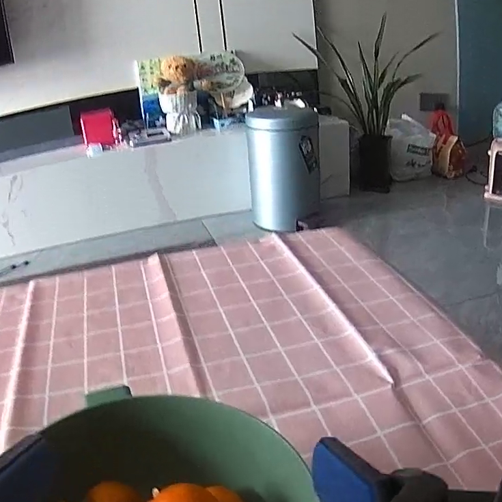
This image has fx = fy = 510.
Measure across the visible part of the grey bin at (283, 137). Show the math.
Physical size: about 23.4 cm
Edge pixels: (249, 169), (319, 167)
Size in the image = sqrt((319 - 249)^2 + (169 - 167)^2) = 70 px
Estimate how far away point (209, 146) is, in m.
1.749
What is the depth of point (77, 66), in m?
1.740
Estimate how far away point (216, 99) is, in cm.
182.7
